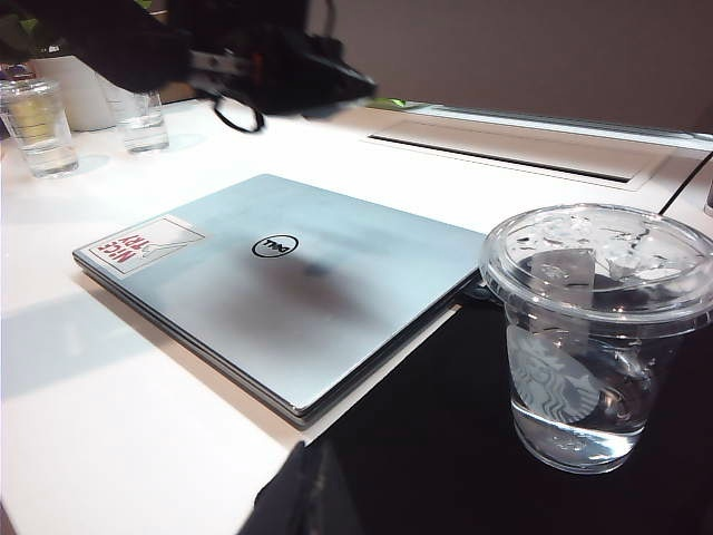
How far in front of the tool tip does the laptop sit along the gripper's axis, ignoring sideways offset in cm? Number only. Answer: 26
Give the straight-line distance between the cup at (603, 287) and the tool tip. Report lengths in cm. Number only. Answer: 15
Looking down from my wrist, is the laptop off to my left? Answer: yes
